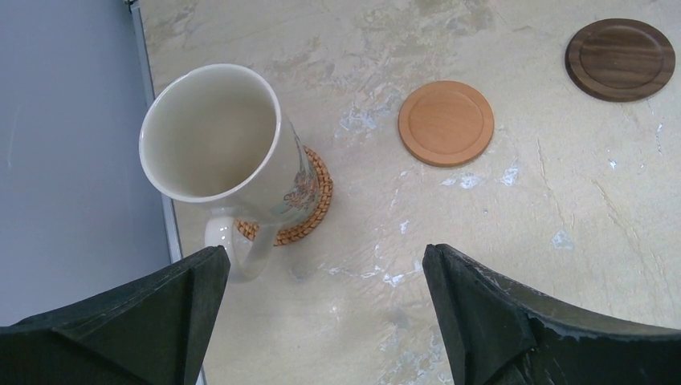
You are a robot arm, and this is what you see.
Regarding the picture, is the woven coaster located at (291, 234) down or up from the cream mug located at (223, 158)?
down
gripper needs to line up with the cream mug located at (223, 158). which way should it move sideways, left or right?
left
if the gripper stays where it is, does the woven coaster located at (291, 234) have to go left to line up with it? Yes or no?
No.
